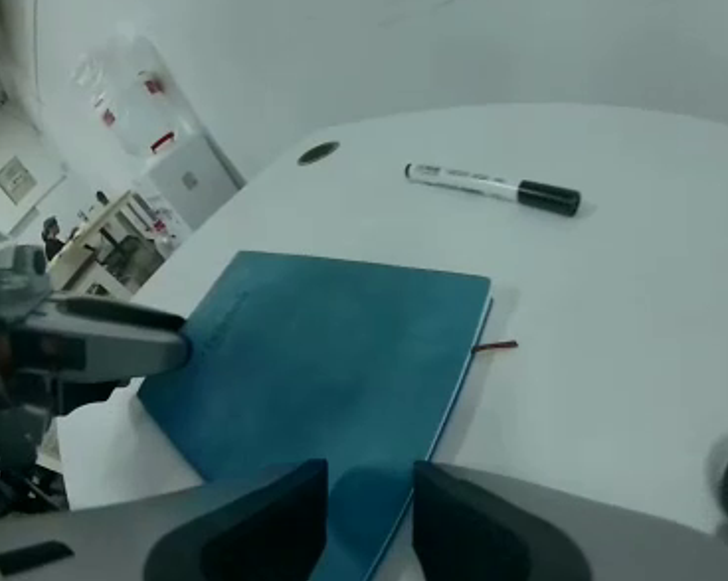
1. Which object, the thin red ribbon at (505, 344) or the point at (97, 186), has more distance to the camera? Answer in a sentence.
The point at (97, 186) is further away.
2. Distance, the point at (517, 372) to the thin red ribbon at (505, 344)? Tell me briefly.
Estimated: 0.6 inches.
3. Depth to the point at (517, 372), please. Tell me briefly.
4.9 inches from the camera.
